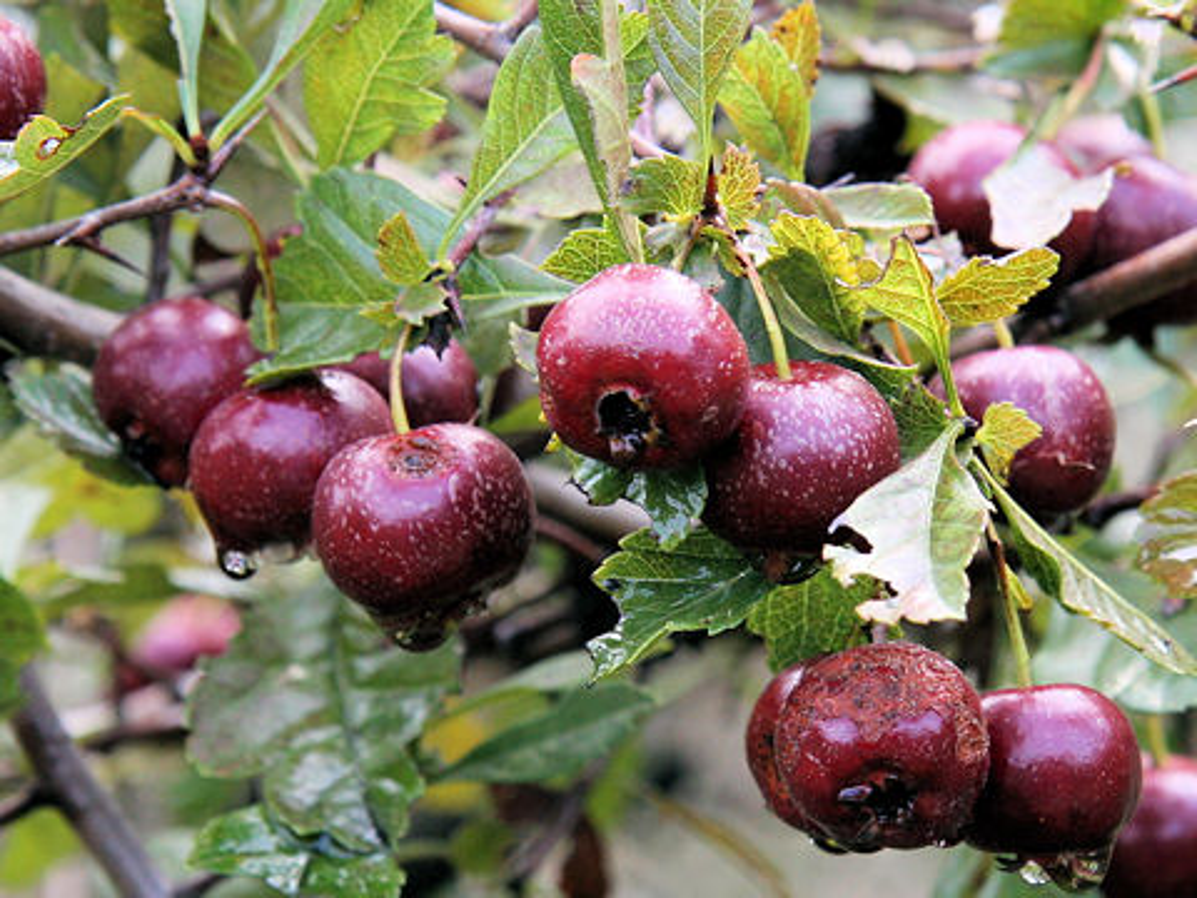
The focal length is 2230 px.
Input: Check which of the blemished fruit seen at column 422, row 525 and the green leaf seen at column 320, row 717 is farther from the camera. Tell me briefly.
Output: It's the green leaf.
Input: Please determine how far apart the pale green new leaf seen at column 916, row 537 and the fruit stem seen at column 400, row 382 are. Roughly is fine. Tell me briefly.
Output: Roughly 0.05 metres in a straight line.
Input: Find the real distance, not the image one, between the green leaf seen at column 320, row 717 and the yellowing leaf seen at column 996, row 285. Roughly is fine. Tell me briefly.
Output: ~0.08 metres
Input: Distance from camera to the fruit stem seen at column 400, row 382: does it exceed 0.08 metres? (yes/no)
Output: Yes.
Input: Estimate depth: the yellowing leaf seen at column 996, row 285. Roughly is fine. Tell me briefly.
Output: 0.15 metres or so.
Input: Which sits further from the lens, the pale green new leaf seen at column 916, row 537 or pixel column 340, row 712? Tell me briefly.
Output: Pixel column 340, row 712 is the farther one.
